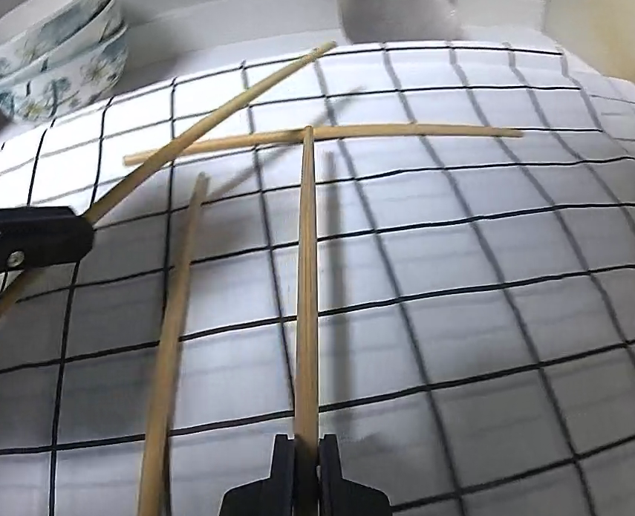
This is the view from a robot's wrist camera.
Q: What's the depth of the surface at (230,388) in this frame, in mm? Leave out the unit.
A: 157
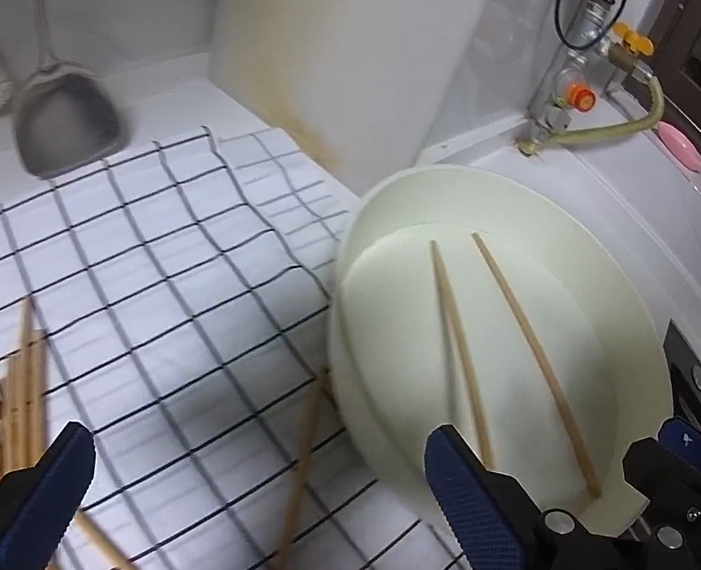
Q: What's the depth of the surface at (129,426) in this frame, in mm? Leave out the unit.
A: 234
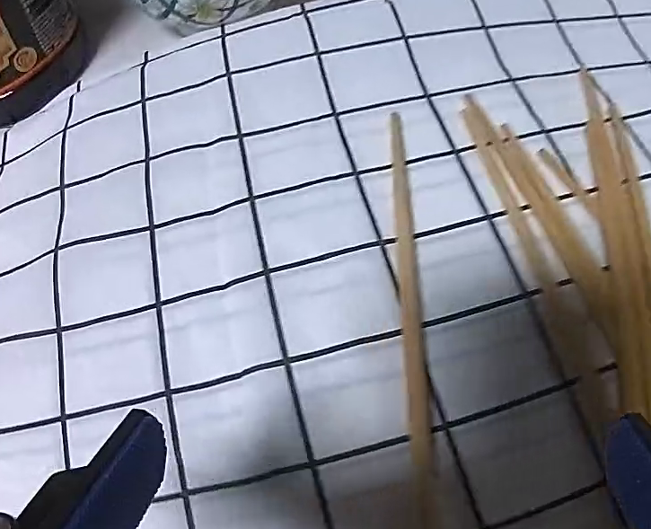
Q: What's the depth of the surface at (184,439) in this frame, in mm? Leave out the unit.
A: 189
